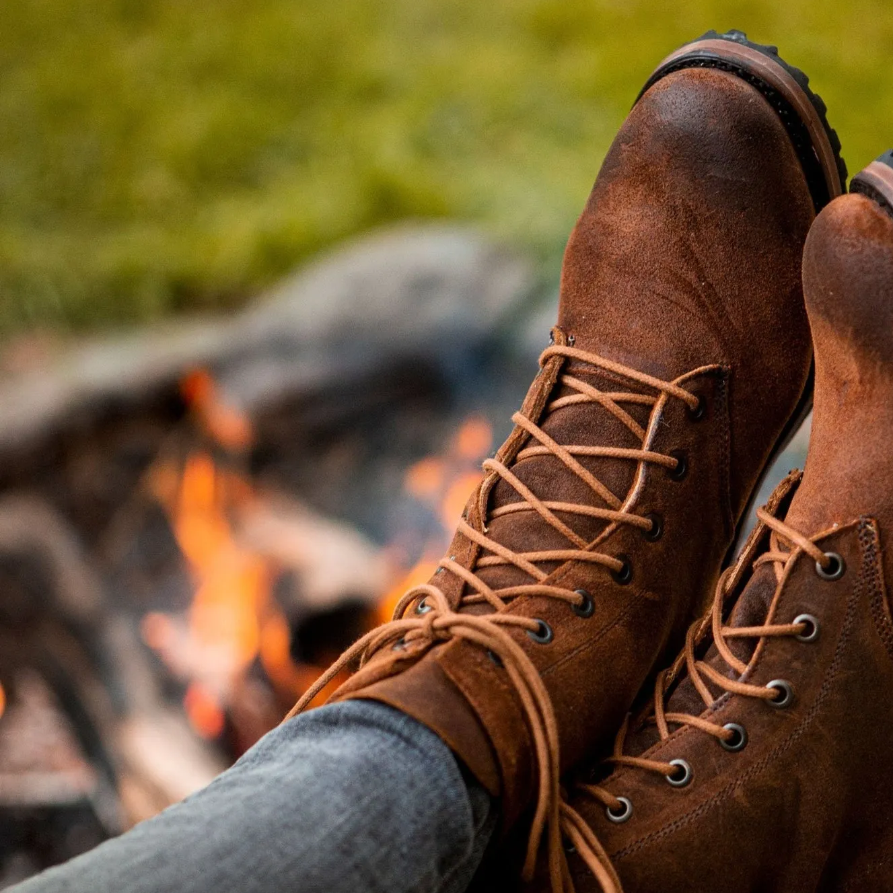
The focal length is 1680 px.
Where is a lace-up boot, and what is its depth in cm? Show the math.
Pixel: (624, 430)
Endpoints: (482, 778), (778, 62)
Span in the image = √((778 − 482)² + (778 − 62)²) = 775 px
True span ≈ 31.2 cm
Distance = focal length × true span / span in the image = 1680 × 31.2 / 775 = 67.6 cm
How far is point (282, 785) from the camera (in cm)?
52.2
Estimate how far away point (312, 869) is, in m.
0.505
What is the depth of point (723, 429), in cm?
68.0
